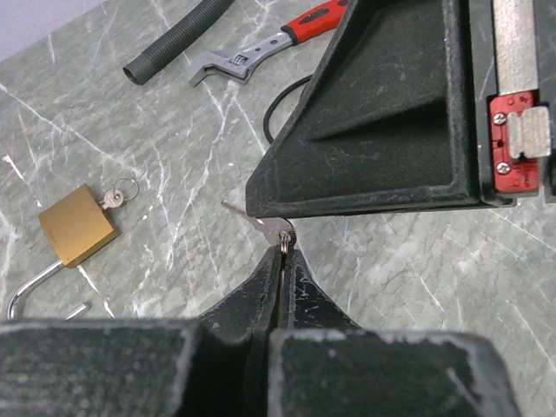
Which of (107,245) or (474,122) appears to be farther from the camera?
(107,245)

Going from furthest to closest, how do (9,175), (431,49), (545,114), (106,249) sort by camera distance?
(9,175)
(106,249)
(431,49)
(545,114)

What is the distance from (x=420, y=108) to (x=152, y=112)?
1.242ft

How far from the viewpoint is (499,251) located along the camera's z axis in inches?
11.19

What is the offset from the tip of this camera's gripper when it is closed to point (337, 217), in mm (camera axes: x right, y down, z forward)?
(48, -10, 172)

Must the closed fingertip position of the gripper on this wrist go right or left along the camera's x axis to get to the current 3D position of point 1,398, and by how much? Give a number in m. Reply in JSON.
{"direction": "left", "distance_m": 0.027}

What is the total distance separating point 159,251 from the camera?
1.102ft

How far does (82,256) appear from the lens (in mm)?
337

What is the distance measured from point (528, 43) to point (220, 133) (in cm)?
34.2

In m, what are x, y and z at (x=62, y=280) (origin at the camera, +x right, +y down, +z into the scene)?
(-0.188, 0.063, 0.339)

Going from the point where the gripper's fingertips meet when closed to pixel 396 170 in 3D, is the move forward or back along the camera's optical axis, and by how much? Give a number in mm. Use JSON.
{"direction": "back", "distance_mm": 48}

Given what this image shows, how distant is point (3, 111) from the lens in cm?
46.0

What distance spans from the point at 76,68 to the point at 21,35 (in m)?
0.102

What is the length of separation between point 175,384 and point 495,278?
30.3 centimetres

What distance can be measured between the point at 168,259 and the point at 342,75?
10.25 inches

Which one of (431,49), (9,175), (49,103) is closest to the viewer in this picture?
(431,49)

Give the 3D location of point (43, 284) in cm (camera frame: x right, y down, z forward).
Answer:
(-20.4, 6.7, 34.0)

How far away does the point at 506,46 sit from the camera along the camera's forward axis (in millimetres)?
70

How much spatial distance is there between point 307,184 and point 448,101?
2.03 inches

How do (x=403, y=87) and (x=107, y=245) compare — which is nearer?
(x=403, y=87)

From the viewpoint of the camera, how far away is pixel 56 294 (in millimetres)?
333

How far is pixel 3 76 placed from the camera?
49.3 centimetres

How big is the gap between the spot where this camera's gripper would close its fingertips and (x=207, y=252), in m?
0.190

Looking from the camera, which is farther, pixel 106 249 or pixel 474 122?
pixel 106 249

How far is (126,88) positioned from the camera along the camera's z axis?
1.462 ft

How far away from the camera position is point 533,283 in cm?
26.8

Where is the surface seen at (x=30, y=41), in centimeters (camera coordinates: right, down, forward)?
(-32.5, -22.1, 51.5)
